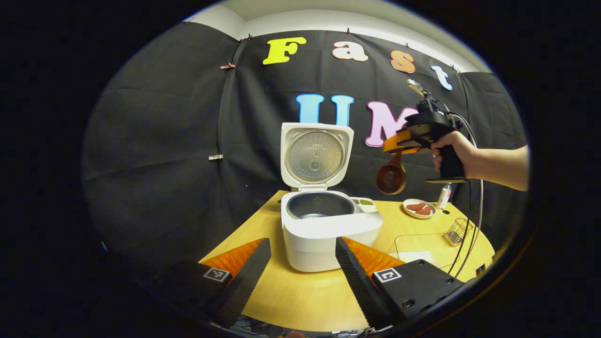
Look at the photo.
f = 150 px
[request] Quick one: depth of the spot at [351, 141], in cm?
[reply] approx. 46.9 cm
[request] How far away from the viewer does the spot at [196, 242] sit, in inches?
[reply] approx. 26.5 in
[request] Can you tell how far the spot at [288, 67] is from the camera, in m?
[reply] approx. 0.724 m
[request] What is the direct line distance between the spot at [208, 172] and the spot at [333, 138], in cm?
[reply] approx. 75.7 cm
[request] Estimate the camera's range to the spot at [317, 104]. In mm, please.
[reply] approx. 772 mm
